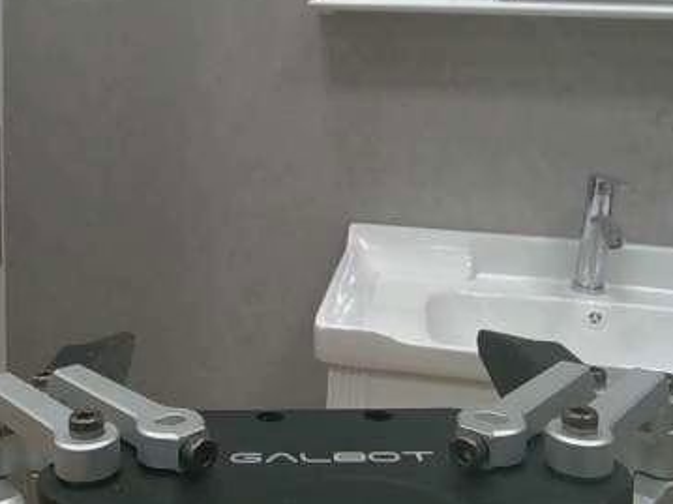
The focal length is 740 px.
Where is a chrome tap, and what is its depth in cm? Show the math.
Location: (600, 233)
Endpoints: (593, 290), (611, 176)
Size in the image = sqrt((611 - 593)^2 + (290 - 176)^2) = 115 px
Actual size: about 18.8 cm
Distance = focal length * actual size / size in the image = 740 * 18.8 / 115 = 121.0 cm
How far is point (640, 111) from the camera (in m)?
1.183
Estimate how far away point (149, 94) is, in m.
1.339
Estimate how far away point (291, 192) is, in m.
1.315
